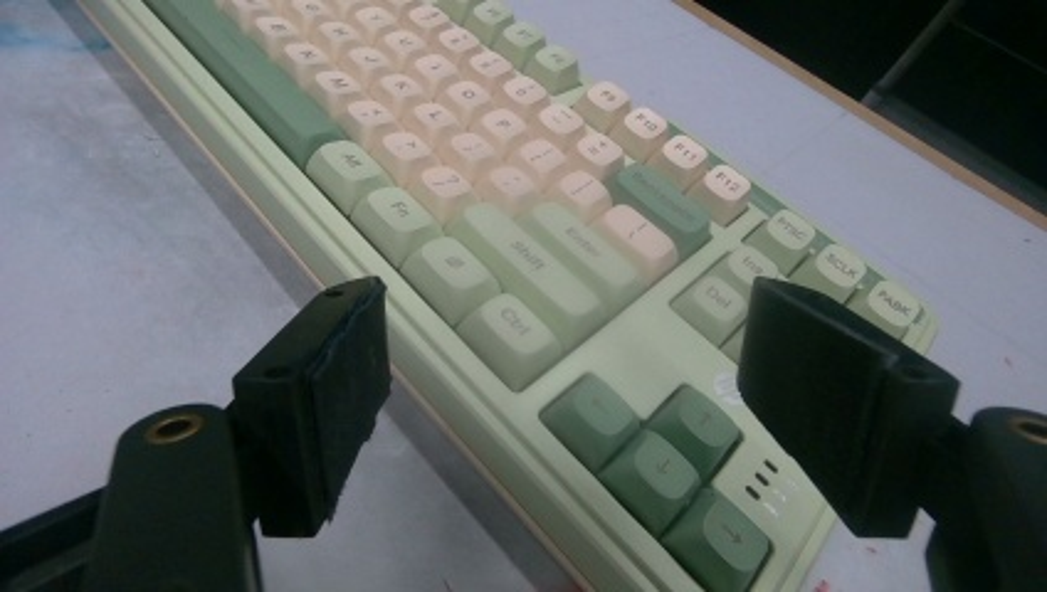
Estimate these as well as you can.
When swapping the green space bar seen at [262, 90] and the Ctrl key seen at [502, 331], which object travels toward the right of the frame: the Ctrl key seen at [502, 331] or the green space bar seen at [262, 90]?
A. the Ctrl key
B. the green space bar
B
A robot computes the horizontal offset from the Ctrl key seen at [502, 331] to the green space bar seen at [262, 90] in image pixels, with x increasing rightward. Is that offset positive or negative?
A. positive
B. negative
B
